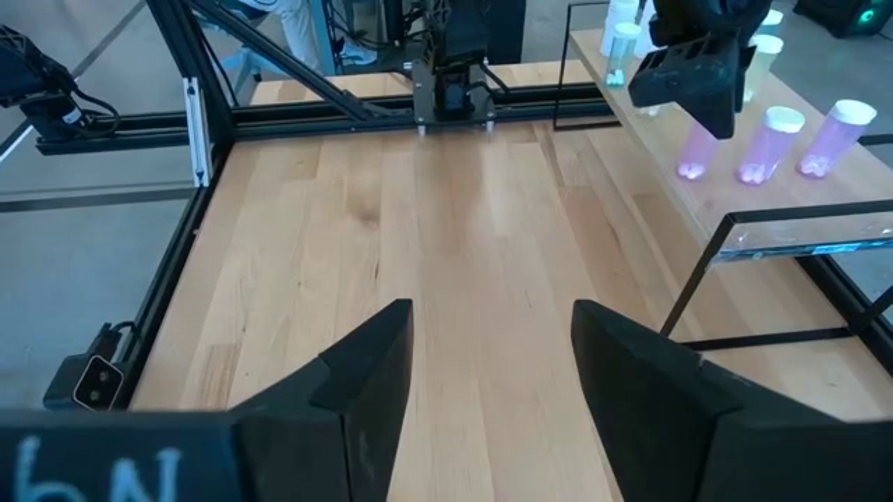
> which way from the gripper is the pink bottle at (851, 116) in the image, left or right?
Right
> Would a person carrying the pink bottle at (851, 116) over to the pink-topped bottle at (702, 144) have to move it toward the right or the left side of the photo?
Left
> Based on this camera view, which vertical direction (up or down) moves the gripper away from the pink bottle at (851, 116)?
Down
